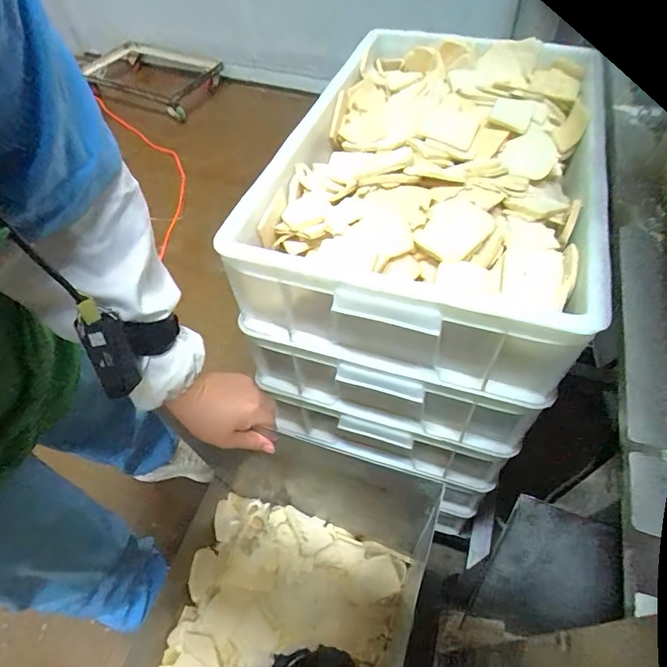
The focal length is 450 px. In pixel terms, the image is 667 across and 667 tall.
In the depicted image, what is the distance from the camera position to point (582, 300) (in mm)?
436

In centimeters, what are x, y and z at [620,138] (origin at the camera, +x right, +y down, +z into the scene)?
(35.4, -24.1, 56.1)

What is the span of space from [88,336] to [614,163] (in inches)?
23.49

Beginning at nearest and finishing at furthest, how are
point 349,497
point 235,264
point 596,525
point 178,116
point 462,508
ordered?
point 596,525 → point 235,264 → point 349,497 → point 462,508 → point 178,116

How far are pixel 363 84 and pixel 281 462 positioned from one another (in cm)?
65.1

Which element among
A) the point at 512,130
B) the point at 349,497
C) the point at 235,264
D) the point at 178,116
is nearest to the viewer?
the point at 235,264

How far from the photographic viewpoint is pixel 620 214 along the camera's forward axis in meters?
0.47

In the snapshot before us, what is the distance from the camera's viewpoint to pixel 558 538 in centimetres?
42.7

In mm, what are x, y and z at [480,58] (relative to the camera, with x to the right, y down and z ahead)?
(258, -482, 798)

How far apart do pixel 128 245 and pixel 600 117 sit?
616mm

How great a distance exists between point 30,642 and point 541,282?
4.238 ft

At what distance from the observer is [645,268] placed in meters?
0.40

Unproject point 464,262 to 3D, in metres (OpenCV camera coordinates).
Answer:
(0.144, -0.077, 0.497)

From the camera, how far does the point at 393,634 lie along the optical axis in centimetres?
75.0

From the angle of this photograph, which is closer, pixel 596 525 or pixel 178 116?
pixel 596 525

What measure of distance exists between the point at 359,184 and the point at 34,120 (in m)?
0.37

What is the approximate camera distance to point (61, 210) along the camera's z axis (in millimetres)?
299

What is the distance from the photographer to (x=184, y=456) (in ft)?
3.68

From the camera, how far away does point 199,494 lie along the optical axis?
1195 millimetres

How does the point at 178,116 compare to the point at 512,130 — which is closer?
the point at 512,130

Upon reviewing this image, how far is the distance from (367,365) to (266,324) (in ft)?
0.46

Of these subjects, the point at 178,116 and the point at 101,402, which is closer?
the point at 101,402

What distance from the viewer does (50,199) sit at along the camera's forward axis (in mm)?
285
